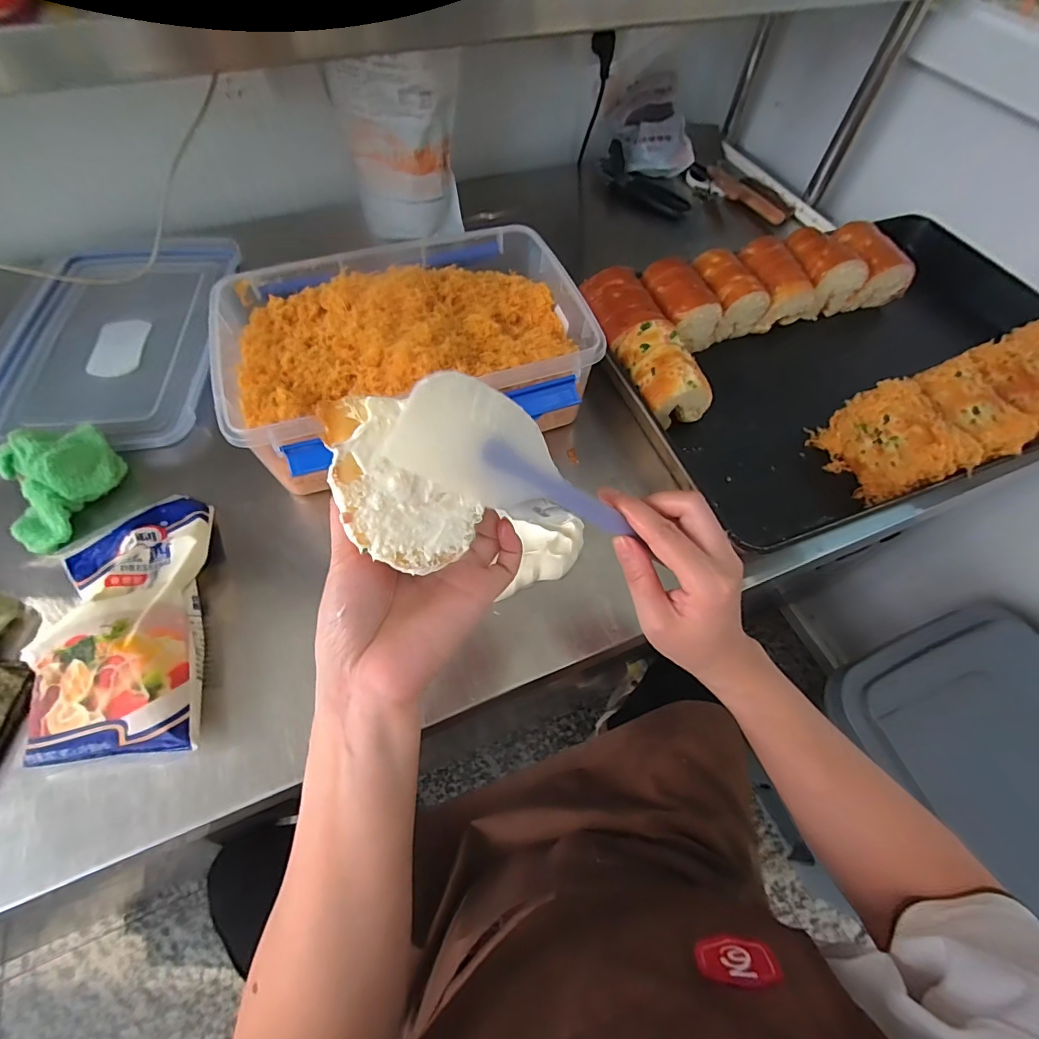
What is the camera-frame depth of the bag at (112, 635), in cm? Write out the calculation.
Edges: (153, 505), (136, 754)
True size across the view: about 20.5 cm
Size in the image = sqrt((153 - 136)^2 + (754 - 505)^2) = 250 px
Focal length: about 470 px
Distance = focal length * true size / size in the image = 470 * 20.5 / 250 = 38.5 cm
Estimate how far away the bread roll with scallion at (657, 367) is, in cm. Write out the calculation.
Edges: (636, 325), (697, 421)
True size across the view: about 12.5 cm
Size in the image = sqrt((697 - 636)^2 + (421 - 325)^2) = 114 px
Distance = focal length * true size / size in the image = 470 * 12.5 / 114 = 51.5 cm
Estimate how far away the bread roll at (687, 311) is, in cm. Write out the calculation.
Edges: (658, 260), (714, 342)
True size across the view: about 12.3 cm
Size in the image = sqrt((714 - 658)^2 + (342 - 260)^2) = 99 px
Distance = focal length * true size / size in the image = 470 * 12.3 / 99 = 58.4 cm
